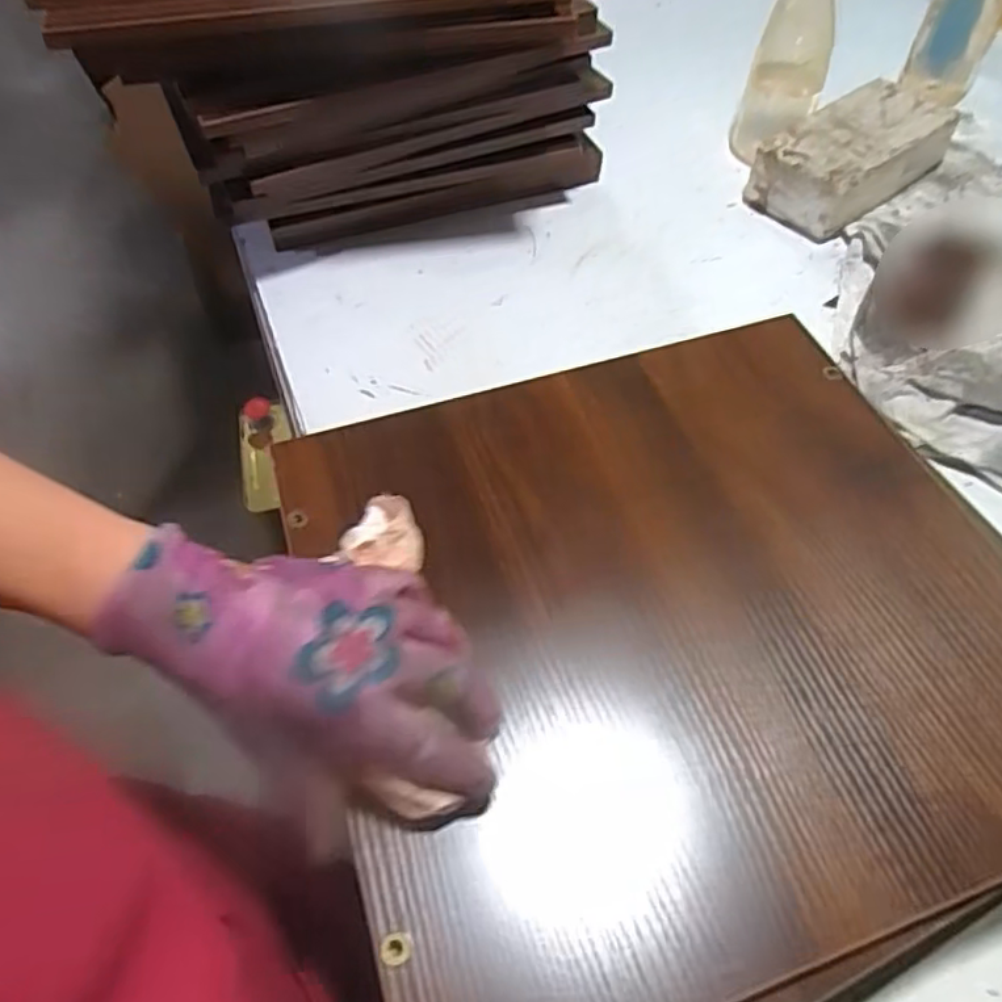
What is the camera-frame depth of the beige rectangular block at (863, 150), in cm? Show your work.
Opposite edges: (764, 215), (931, 99)
Actual span parallel to the image plane ≈ 20.9 cm
Apparent span = √((931 − 764)² + (215 − 99)²) = 203 px
Focal length ≈ 780 px
Distance = focal length × actual span / apparent span = 780 × 20.9 / 203 = 80.3 cm
